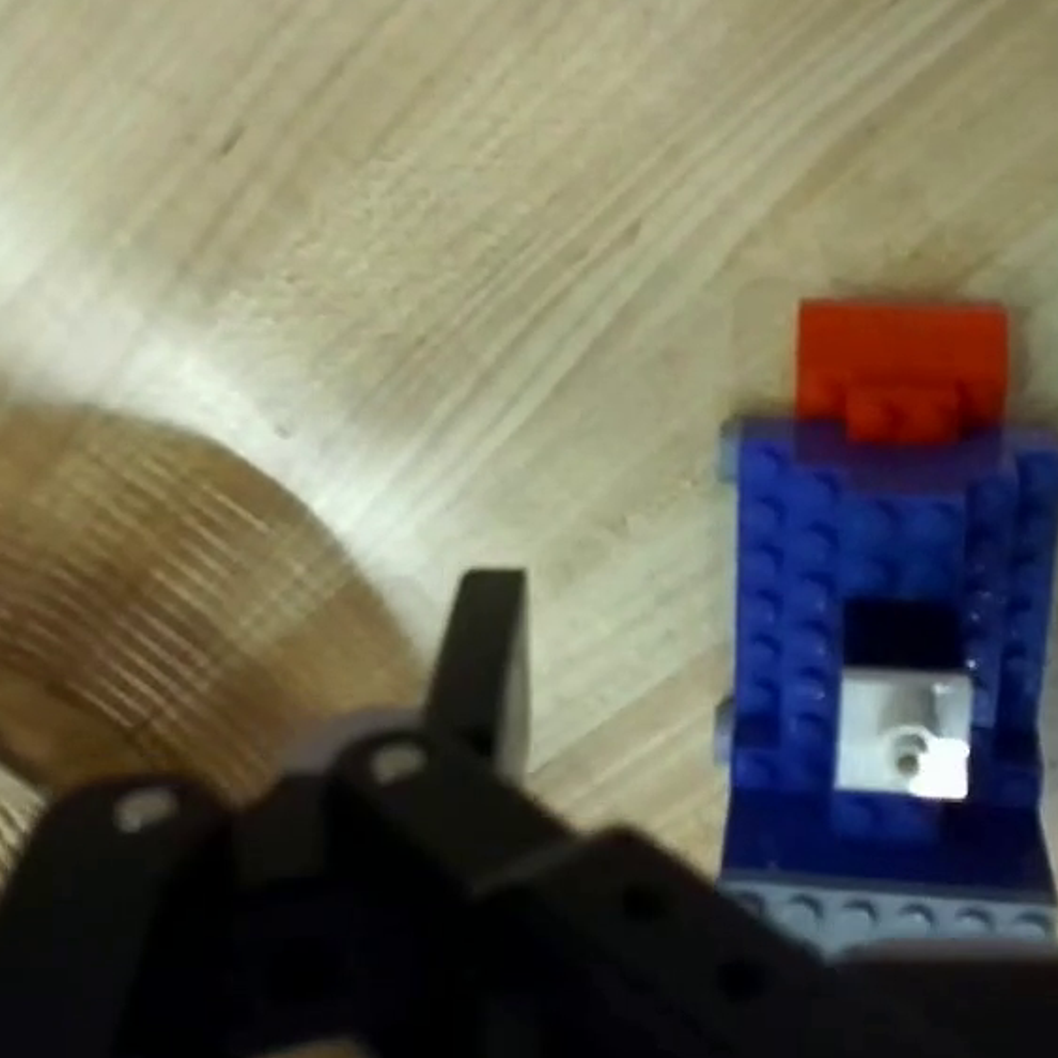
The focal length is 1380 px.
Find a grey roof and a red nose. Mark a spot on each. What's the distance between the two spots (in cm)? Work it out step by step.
Grey roof: at (899, 919), depth ≈ 19.3 cm
Red nose: at (902, 357), depth ≈ 21.0 cm
Gap across the image ≈ 8.0 cm
Depth gap = 21.0 − 19.3 = 1.7 cm
Straight-line distance = √(gap across the image² + depth gap²) = √(8.0² + 1.7²) = 8.2 cm
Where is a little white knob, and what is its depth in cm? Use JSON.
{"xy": [902, 741], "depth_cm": 17.3}
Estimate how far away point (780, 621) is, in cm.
21.4
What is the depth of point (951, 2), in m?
0.206
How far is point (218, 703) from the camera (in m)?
0.275
